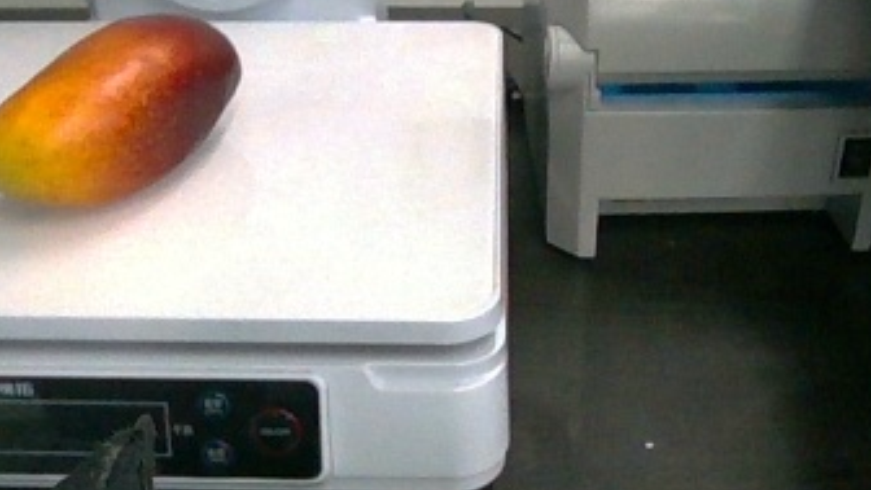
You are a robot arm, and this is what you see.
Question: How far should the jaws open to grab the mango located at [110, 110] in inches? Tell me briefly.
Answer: Around 2 inches across.

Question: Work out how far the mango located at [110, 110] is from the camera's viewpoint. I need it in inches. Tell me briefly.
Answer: Estimated at 15 inches.

